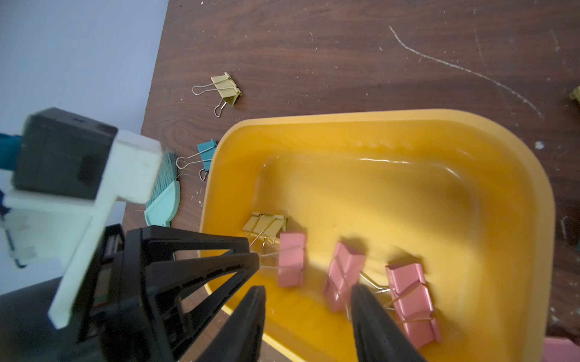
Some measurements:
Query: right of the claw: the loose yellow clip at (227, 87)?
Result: no
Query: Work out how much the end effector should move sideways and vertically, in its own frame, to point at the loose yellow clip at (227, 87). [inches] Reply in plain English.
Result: The sideways and vertical offset from the gripper's axis to the loose yellow clip at (227, 87) is 4.4 inches left and 2.7 inches up.
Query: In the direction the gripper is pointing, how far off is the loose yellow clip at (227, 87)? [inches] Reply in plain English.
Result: Counting only the direction the gripper points, the loose yellow clip at (227, 87) is ahead of the jaw tips by 11.0 inches.
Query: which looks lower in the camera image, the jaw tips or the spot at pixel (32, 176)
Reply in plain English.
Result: The jaw tips are lower in the camera image.
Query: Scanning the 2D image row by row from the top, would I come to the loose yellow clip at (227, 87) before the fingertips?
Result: Yes.
